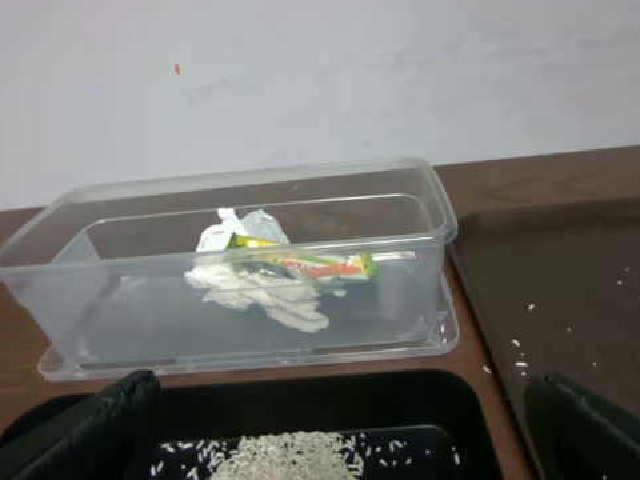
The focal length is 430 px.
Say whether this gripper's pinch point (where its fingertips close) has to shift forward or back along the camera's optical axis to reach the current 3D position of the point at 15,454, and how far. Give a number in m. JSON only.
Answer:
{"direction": "back", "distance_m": 0.031}

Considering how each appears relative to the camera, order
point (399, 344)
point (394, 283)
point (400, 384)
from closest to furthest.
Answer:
point (400, 384), point (394, 283), point (399, 344)

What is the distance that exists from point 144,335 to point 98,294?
0.152 feet

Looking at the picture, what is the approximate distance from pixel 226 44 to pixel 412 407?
46.8 centimetres

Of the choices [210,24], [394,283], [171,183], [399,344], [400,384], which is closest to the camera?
[400,384]

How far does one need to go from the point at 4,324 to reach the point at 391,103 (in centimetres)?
48.9

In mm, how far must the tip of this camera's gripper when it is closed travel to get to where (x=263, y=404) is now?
188

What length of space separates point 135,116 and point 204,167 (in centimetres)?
10.7

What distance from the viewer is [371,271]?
11.04 inches

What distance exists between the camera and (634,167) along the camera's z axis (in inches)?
20.43

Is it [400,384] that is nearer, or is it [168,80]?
[400,384]

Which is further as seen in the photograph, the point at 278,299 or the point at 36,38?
the point at 36,38

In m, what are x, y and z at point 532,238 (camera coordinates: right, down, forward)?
(0.211, -0.002, 0.418)

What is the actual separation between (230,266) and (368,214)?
0.157 meters

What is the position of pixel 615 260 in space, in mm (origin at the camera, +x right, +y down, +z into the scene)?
(263, 18, 369)

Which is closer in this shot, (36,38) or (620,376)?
(620,376)

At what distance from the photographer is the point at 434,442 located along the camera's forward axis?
0.252 meters

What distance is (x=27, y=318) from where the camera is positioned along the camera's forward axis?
423 millimetres

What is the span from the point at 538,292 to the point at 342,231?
17.7 centimetres

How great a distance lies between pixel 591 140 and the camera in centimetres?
58.3

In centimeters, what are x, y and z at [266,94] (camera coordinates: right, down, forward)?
(-6.9, -18.8, 56.1)

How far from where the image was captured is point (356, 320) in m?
0.307

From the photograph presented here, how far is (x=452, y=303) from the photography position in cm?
34.5

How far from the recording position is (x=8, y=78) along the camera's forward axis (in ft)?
1.840

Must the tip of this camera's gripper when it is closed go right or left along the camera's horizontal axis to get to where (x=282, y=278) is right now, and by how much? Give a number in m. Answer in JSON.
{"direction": "left", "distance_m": 0.029}

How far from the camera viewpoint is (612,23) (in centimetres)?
50.7

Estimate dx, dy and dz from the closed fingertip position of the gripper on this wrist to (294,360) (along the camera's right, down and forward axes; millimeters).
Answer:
(-23, 56, 227)
